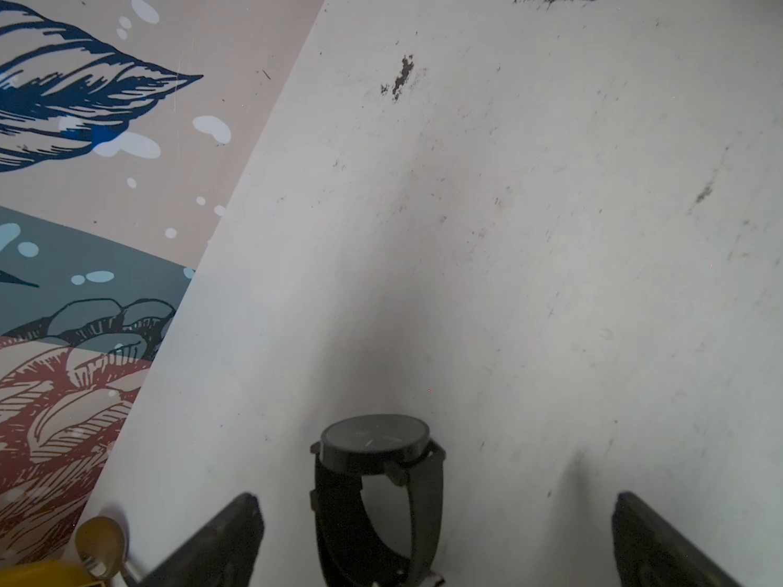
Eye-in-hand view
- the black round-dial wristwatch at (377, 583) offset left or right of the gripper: 1.9 cm left
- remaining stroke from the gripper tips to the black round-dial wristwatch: 0.6 cm
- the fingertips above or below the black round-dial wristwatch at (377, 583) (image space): above
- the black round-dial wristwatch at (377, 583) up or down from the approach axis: down
